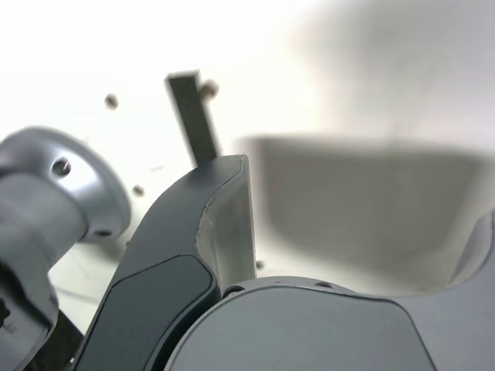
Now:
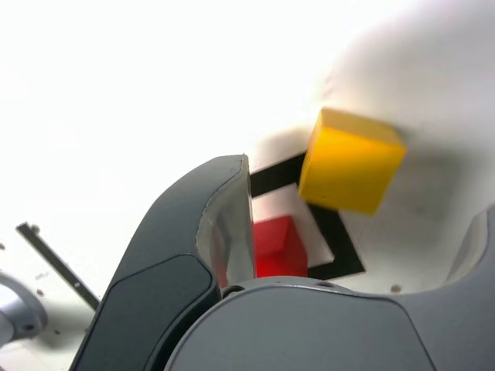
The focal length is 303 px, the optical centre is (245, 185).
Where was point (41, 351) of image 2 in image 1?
[87, 257]
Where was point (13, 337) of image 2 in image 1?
[77, 240]
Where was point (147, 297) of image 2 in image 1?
on the gripper
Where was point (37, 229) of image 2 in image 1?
[212, 92]
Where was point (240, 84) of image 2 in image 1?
out of view
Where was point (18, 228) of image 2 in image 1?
[170, 79]
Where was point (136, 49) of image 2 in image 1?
out of view
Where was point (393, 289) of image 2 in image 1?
out of view
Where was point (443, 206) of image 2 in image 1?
out of view
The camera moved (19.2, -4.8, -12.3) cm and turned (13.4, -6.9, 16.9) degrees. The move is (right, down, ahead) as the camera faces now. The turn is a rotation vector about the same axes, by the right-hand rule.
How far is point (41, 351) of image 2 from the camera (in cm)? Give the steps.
Same point in image 1: (87, 257)
Lens distortion: small
Corrected for the turn = (87, 257) rotated by (-13.4, 6.9, -16.9) degrees = (156, 372)
Shift in x = 156 - 41 = 115 px
Pixels from centre = 156 - 245 = -89 px
Depth = (focal length * move right - pixels from centre * move ahead) / shift = (303 * 19.2 - (-89) * (-12.3)) / 115 = (5817.6 - 1094.7) / 115 = 4722.9 / 115 = 41.1 cm
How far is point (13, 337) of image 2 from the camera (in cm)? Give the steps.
Same point in image 1: (77, 240)
Lens distortion: small
Corrected for the turn = (77, 240) rotated by (-13.4, 6.9, -16.9) degrees = (143, 356)
Shift in x = 143 - 13 = 130 px
Pixels from centre = 143 - 245 = -102 px
Depth = (focal length * move right - pixels from centre * move ahead) / shift = (303 * 19.2 - (-102) * (-12.3)) / 130 = (5817.6 - 1254.6) / 130 = 4563 / 130 = 35.1 cm
